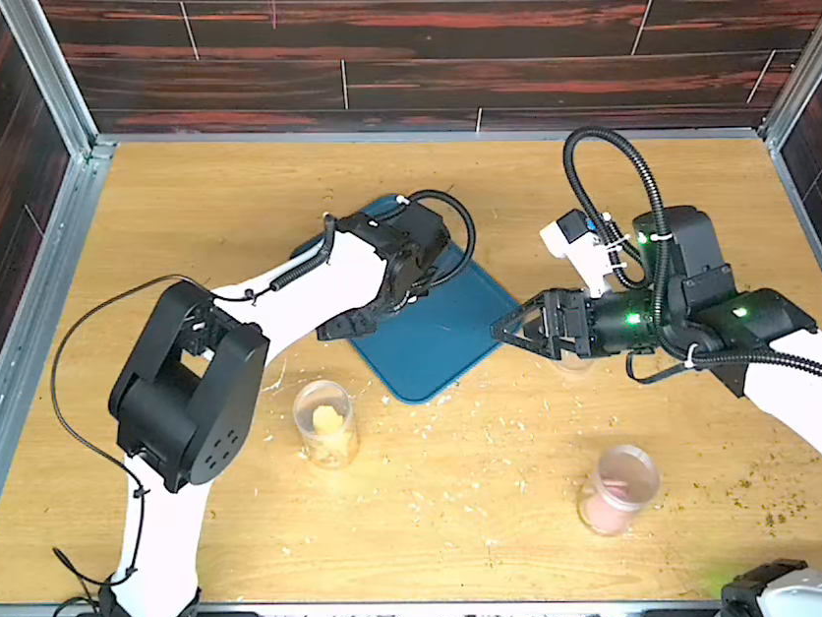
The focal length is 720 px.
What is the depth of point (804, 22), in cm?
108.3
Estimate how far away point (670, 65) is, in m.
1.139
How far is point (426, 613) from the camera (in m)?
0.784
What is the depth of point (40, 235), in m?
1.140
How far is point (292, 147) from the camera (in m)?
1.241
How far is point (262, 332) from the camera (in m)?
0.536
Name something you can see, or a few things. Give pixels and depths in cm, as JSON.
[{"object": "clear jar with yellow cookies", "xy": [324, 412], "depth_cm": 86.4}, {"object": "clear jar with pink cookies", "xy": [613, 501], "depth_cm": 75.5}]
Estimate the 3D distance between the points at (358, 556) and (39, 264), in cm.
66.7
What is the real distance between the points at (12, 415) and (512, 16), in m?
0.876
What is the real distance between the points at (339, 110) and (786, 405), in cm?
83.5
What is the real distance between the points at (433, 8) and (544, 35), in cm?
17.5
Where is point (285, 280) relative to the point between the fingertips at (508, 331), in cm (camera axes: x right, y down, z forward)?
-21.2, -7.1, -17.4
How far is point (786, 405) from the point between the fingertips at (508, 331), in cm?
28.8
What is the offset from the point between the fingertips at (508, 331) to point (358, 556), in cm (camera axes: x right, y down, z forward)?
-16.3, 26.4, 5.1
